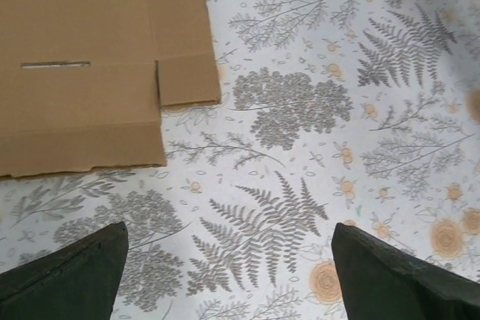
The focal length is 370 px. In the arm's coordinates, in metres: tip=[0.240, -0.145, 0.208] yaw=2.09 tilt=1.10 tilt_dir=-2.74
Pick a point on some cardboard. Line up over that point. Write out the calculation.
Cardboard: at (44, 119)
Going straight down, the gripper lands at: (182, 252)
Gap right in the picture ≈ -0.127 m
Gap up in the picture ≈ 0.114 m
Picture right, in the arm's axes = (cos(yaw), sin(yaw)) = (cos(2.09), sin(2.09)) = (-0.496, 0.868)
Picture up, in the arm's axes = (-sin(yaw), cos(yaw)) = (-0.868, -0.496)
Move = gap right × picture right + gap up × picture up = -0.127 × (-0.496, 0.868) + 0.114 × (-0.868, -0.496) = (-0.036, -0.167) m
Target = tip + move = (0.240, -0.145) + (-0.036, -0.167) = (0.204, -0.312) m
Distance to move = √((-0.036)² + (-0.167)²) = 0.171 m
Lined up to begin with (within 0.02 m)? 0.171 ≥ 0.02, so no
